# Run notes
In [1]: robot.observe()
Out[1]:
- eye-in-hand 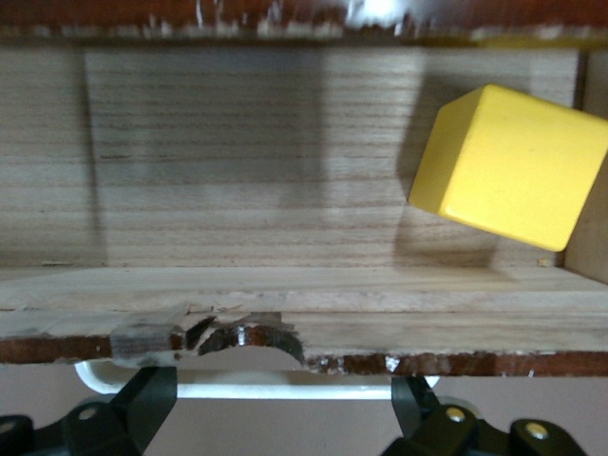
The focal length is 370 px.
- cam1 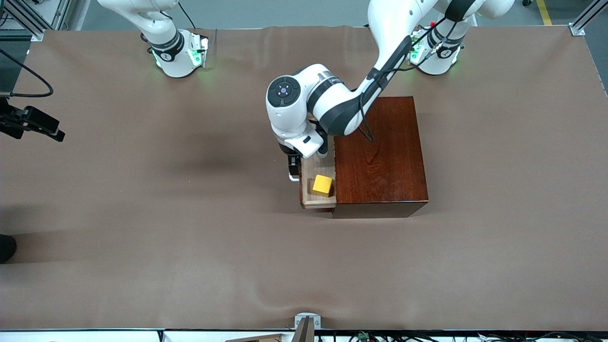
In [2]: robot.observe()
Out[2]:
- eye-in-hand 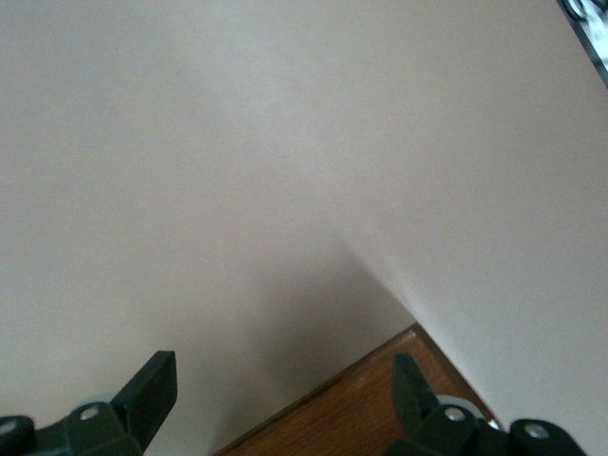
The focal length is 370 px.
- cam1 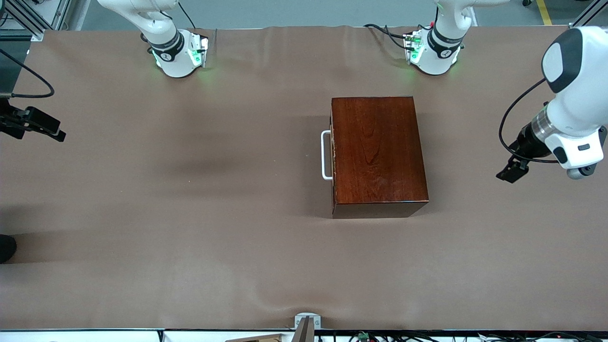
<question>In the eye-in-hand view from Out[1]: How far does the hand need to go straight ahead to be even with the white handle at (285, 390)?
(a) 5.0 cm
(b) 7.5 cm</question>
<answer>a</answer>
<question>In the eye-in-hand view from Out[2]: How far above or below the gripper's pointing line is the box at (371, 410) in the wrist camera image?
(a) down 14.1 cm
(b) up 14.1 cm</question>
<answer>a</answer>
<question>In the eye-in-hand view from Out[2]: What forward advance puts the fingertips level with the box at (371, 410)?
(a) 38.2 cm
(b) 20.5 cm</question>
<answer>b</answer>
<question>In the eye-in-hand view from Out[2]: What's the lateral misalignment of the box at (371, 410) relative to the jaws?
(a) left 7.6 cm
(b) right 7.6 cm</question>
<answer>b</answer>
